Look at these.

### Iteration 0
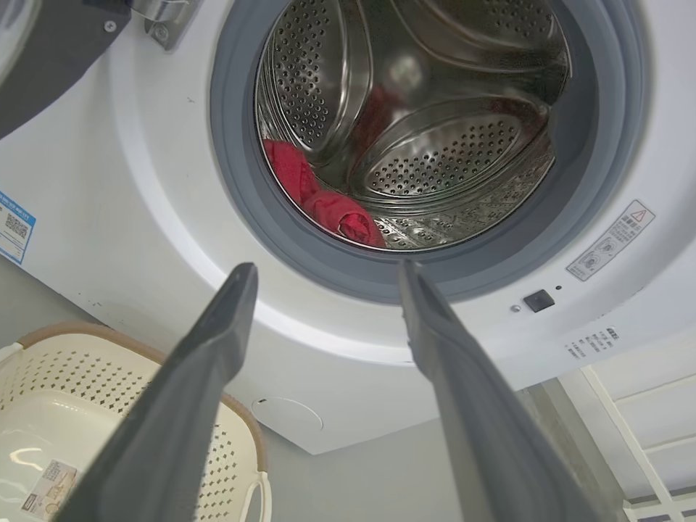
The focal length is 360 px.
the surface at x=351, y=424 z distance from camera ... 535 millimeters
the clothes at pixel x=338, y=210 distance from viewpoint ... 473 millimeters
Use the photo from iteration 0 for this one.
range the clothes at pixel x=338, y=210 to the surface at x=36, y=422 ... 444 millimeters
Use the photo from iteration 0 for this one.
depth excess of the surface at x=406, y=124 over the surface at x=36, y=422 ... 257 millimeters

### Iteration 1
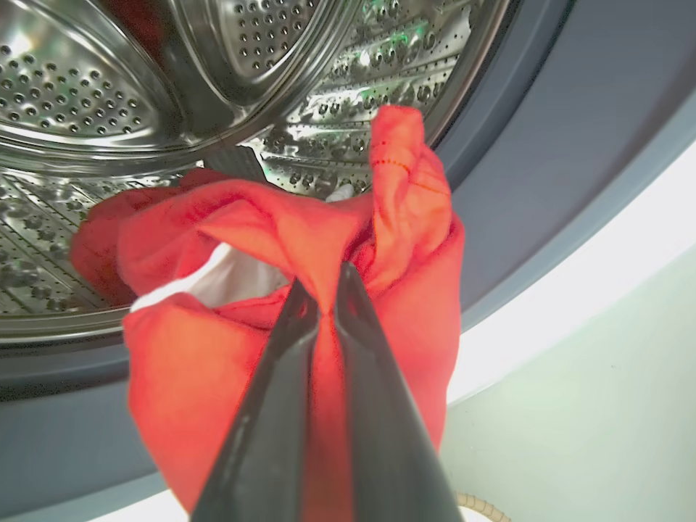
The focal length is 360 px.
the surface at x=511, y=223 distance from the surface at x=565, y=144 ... 39 millimeters
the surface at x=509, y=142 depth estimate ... 165 millimeters
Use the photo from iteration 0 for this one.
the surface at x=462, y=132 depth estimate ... 665 millimeters

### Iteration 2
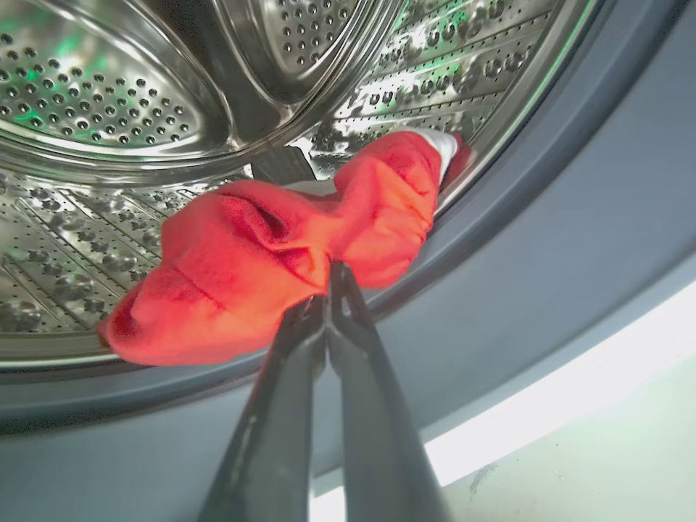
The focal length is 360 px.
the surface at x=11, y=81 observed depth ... 311 millimeters

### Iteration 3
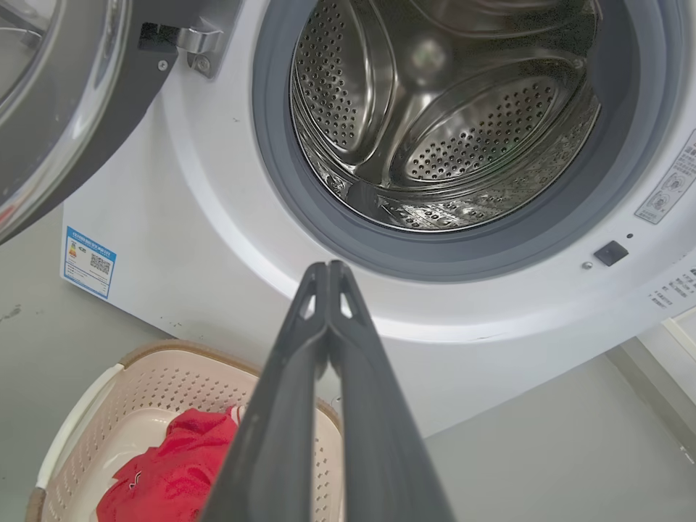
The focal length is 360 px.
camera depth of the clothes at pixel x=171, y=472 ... 357 millimeters
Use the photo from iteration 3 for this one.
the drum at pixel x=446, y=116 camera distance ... 664 millimeters
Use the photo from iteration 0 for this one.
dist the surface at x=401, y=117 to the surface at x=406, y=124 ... 15 millimeters
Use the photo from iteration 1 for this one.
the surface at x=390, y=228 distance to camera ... 115 millimeters
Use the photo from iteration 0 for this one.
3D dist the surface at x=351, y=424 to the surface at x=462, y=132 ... 542 millimeters
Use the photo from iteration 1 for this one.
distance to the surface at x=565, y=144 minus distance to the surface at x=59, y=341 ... -31 millimeters
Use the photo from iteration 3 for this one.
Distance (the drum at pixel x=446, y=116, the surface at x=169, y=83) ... 507 millimeters
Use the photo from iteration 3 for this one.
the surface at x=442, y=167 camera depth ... 730 millimeters
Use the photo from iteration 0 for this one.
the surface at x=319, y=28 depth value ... 592 millimeters
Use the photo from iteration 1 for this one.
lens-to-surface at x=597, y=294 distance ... 205 millimeters
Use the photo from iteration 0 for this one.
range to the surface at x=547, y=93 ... 602 millimeters
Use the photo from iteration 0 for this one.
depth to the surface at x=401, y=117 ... 650 millimeters
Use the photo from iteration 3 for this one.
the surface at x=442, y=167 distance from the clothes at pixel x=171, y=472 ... 665 millimeters
